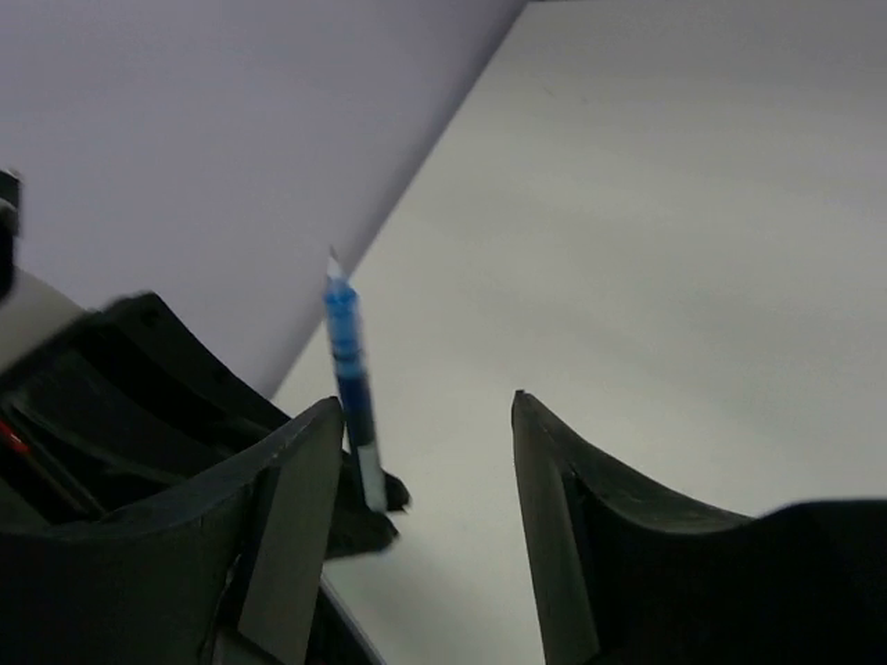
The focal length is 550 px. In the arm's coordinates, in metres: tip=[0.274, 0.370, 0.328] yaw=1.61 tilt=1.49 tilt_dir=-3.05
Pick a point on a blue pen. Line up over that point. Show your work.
Blue pen: at (340, 298)
Spot straight below the gripper: (709, 577)
Gap right in the image ~ 0.000 m
Gap up in the image ~ 0.016 m
Image right, in the arm's axes = (cos(yaw), sin(yaw)) = (cos(1.61), sin(1.61)) = (-0.039, 0.999)
Image up, in the arm's axes = (-sin(yaw), cos(yaw)) = (-0.999, -0.039)
Move = gap right * image right + gap up * image up = 0.000 * (-0.039, 0.999) + 0.016 * (-0.999, -0.039) = (-0.016, -0.001) m
New position = tip + move = (0.274, 0.370) + (-0.016, -0.001) = (0.258, 0.369) m
Length of the move = sqrt((-0.016)**2 + (-0.001)**2) = 0.016 m
Lined up before moving (within 0.02 m)? 0.016 < 0.02, so yes
